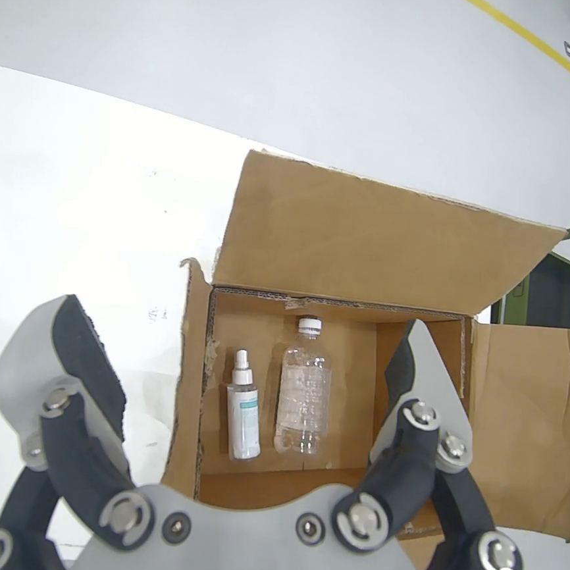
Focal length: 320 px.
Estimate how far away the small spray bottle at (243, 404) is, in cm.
39.6
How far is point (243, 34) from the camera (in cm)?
113.9
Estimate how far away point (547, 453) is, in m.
0.316
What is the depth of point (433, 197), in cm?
21.6
